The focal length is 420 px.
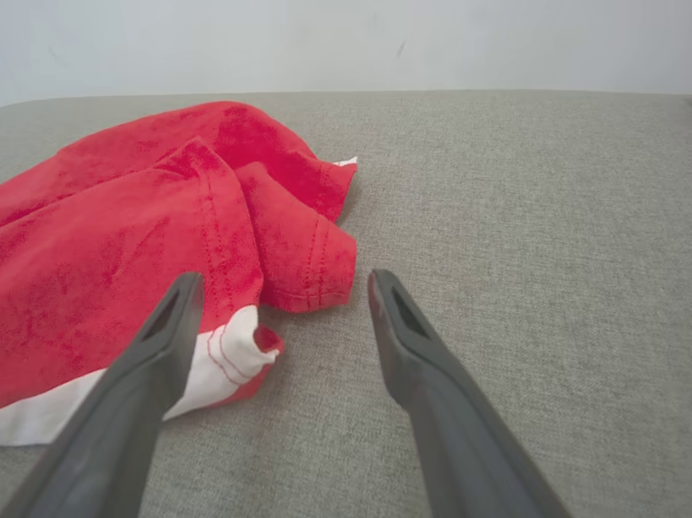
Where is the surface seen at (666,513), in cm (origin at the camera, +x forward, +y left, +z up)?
(12.2, -9.2, -7.3)

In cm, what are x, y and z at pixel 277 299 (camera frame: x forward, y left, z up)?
(17.1, 2.9, -1.7)

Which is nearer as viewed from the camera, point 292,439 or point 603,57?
point 292,439

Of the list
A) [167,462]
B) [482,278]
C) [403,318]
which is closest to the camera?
[403,318]

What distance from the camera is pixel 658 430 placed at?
0.139 meters

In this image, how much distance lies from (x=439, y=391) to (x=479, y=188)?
188mm

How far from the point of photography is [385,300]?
10.0 cm

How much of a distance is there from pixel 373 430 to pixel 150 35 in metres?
0.685

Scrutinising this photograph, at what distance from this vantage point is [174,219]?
0.165 meters

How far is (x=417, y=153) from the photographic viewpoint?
0.278m

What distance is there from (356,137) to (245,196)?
0.484ft

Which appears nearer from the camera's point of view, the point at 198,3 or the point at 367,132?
the point at 367,132

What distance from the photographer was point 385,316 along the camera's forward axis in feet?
0.316

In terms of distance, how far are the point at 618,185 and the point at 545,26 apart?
364 millimetres

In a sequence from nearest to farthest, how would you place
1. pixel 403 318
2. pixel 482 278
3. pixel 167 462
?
pixel 403 318, pixel 167 462, pixel 482 278

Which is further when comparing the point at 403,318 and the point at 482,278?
the point at 482,278

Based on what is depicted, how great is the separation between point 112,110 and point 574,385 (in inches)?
16.52

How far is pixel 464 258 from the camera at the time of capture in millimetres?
200

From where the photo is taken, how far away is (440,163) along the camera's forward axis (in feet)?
0.876

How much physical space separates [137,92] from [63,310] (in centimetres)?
63.6

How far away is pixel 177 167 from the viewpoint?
198 millimetres

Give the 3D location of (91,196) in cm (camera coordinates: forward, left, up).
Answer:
(17.9, 11.6, 2.9)

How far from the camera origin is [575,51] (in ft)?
1.696
